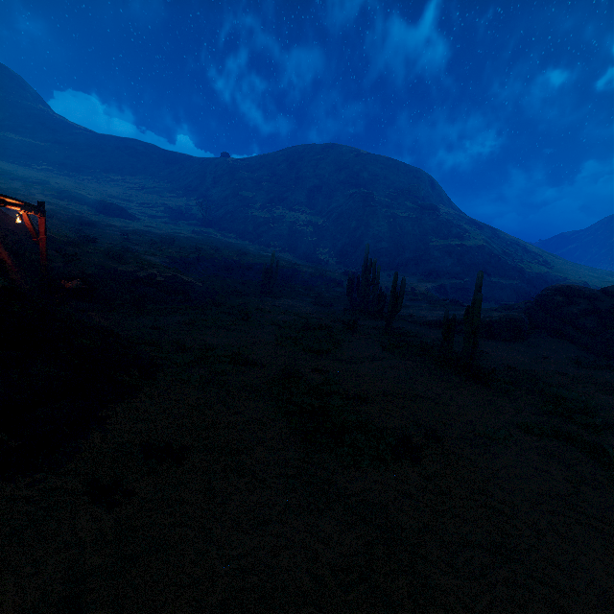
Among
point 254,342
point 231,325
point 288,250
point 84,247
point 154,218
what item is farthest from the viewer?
point 154,218

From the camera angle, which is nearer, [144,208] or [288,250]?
[288,250]

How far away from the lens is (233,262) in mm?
36062

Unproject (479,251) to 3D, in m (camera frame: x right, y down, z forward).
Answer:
(30.06, -9.63, 53.59)

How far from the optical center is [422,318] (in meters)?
22.4

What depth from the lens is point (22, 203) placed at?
1280cm

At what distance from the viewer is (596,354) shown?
16.5m

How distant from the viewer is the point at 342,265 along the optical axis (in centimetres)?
5406

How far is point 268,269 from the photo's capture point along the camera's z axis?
30.3 m

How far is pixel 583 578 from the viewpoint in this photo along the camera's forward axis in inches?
150

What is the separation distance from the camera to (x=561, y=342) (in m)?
17.8

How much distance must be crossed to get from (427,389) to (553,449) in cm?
337

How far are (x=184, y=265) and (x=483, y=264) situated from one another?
1824 inches

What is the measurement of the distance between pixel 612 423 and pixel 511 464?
5004 millimetres

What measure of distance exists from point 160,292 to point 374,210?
2220 inches

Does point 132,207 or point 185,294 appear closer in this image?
point 185,294

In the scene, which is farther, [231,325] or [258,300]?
[258,300]

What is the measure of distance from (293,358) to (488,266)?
51.2 metres

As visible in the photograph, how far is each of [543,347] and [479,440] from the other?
13811mm

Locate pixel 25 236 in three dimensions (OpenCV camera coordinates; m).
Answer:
(-15.71, -3.93, 17.12)

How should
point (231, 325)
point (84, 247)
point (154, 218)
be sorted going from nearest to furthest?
point (231, 325), point (84, 247), point (154, 218)

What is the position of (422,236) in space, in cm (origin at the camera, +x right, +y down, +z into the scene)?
(2210, -1348, 5869)

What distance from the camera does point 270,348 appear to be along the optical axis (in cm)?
1254
